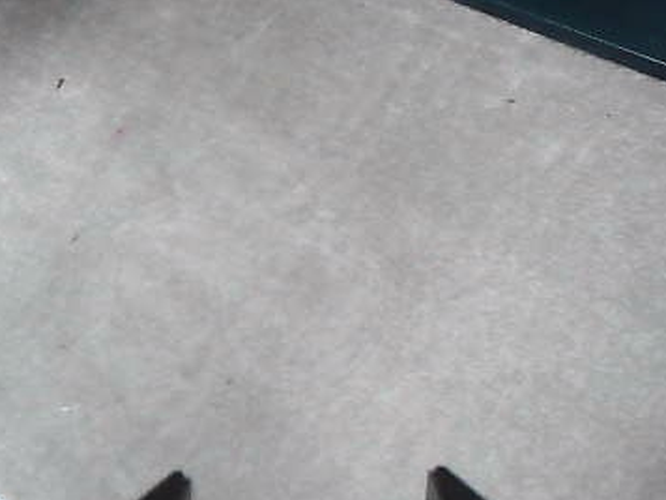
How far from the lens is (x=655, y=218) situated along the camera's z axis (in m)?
0.281

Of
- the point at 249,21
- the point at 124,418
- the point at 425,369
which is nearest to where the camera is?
the point at 425,369

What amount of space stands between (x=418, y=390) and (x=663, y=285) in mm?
85

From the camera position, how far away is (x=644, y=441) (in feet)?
0.846

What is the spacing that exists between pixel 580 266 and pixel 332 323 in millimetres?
86

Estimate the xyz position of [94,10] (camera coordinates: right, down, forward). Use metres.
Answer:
(-0.107, -0.108, 0.384)

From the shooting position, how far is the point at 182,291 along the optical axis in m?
0.320

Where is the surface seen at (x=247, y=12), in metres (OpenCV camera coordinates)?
(-0.036, -0.099, 0.358)

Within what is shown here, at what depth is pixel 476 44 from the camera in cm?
32.2

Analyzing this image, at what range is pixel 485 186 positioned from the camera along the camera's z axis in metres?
0.301

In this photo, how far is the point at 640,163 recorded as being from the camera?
11.36 inches

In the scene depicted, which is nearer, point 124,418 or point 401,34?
point 124,418

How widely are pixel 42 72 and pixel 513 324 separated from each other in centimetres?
23.9

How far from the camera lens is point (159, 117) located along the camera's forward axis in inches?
13.86

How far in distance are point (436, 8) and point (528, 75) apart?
48 millimetres

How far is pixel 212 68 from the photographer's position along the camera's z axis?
353 millimetres

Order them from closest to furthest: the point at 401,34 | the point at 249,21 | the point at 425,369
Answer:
the point at 425,369 < the point at 401,34 < the point at 249,21

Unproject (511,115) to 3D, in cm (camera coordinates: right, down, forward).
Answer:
(6.4, -4.8, 30.8)

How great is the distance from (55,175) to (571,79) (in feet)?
0.692

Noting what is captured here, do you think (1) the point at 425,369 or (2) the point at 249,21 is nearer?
(1) the point at 425,369

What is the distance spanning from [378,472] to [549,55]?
0.161 metres

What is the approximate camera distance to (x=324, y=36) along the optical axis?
0.342 meters

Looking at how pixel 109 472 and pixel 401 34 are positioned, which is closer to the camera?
pixel 109 472
